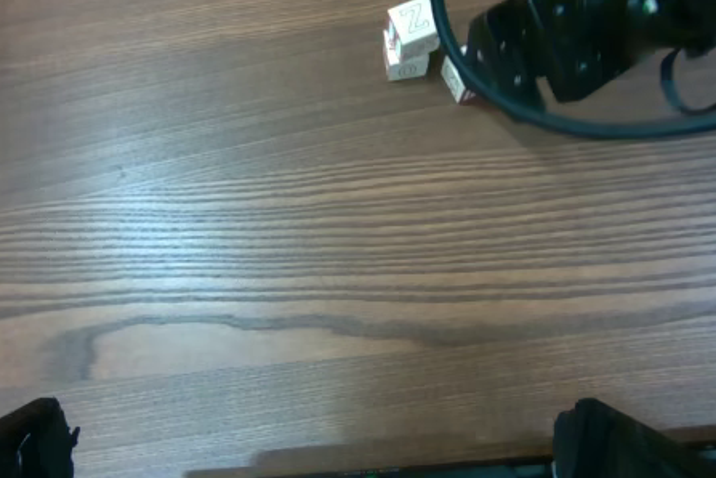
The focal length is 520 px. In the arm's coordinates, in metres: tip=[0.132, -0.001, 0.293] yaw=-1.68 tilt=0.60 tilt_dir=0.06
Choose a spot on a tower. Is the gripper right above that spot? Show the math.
Tower: at (407, 40)
Going straight down, the gripper lands at: (367, 340)
Error right in the image ≈ 0.031 m
Error up in the image ≈ 0.208 m
Image right, in the arm's axes = (cos(yaw), sin(yaw)) = (cos(-1.68), sin(-1.68)) = (-0.109, -0.994)
Image up, in the arm's axes = (-sin(yaw), cos(yaw)) = (0.994, -0.109)
Move = error right × image right + error up × image up = 0.031 × (-0.109, -0.994) + 0.208 × (0.994, -0.109) = (0.203, -0.053) m
Goal = tip + move = (0.132, -0.001) + (0.203, -0.053) = (0.335, -0.054) m
Distance to move = √(0.203² + (-0.053)²) = 0.210 m
Lined up (within 0.02 m)? 0.210 ≥ 0.02, so no
